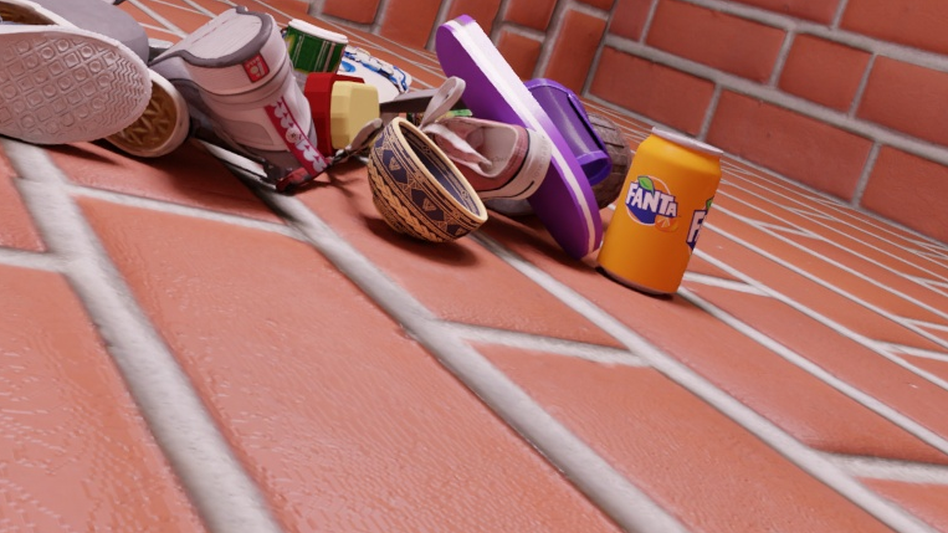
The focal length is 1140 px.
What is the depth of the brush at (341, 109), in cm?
116.3
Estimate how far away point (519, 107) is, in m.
1.068
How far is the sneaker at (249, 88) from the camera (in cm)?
96.2
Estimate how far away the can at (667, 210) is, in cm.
105.7
